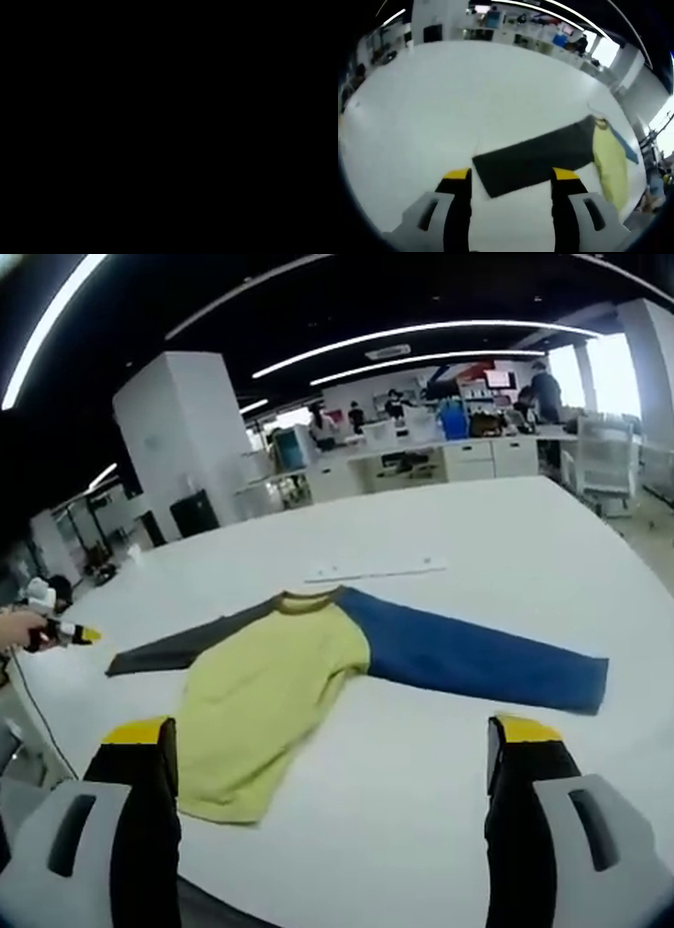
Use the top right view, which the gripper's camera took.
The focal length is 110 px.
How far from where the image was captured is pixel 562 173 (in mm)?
88

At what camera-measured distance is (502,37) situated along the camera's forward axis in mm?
1622

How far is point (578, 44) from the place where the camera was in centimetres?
238.0

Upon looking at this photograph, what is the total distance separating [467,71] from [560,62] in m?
0.772

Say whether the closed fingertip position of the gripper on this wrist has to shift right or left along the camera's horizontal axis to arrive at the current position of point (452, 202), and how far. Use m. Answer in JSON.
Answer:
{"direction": "left", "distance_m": 0.035}

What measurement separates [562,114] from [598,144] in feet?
0.580

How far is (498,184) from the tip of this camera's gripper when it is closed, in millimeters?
86

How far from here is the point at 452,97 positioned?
0.279m

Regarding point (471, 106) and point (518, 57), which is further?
point (518, 57)

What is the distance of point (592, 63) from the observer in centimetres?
202.4

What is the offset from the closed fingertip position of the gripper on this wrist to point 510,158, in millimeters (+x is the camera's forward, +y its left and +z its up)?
(93, -4, -21)

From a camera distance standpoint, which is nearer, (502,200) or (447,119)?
(502,200)

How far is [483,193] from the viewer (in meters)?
0.165

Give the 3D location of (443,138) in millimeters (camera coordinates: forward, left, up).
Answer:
(207, 143, -34)

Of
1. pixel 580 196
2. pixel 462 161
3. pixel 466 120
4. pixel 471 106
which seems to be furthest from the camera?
pixel 471 106

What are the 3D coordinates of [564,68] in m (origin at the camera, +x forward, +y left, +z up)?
(0.693, -0.408, 0.411)

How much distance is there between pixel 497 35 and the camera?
1.571 m

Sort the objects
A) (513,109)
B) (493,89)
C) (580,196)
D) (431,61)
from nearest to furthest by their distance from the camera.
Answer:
1. (580,196)
2. (513,109)
3. (493,89)
4. (431,61)

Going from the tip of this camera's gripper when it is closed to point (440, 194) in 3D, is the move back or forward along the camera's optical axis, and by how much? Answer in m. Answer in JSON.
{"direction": "back", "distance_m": 0.067}

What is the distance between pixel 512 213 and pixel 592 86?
932mm

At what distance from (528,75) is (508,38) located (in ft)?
5.992

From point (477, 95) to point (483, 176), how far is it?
0.218 metres

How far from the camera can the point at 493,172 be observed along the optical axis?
0.193m

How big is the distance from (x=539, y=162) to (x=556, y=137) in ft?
0.305

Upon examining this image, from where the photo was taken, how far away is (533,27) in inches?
59.18

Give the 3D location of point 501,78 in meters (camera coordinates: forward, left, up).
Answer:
(0.386, 0.031, 0.164)
